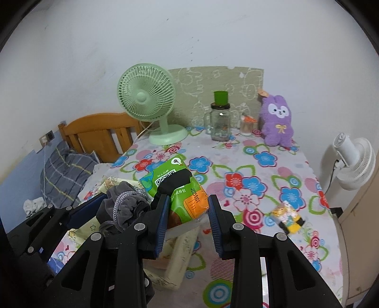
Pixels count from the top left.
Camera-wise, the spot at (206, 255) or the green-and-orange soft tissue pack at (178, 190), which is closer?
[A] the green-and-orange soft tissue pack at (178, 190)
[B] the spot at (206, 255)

A

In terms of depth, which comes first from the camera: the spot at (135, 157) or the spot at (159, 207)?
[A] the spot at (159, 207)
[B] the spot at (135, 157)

A

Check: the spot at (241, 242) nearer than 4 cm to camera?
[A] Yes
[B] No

B

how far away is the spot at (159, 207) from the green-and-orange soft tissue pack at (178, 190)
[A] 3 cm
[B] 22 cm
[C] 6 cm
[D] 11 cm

A

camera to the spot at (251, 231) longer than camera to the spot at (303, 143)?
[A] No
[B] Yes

A

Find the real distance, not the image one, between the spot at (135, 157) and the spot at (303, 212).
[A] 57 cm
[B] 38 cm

A

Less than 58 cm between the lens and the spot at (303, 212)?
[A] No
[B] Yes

B

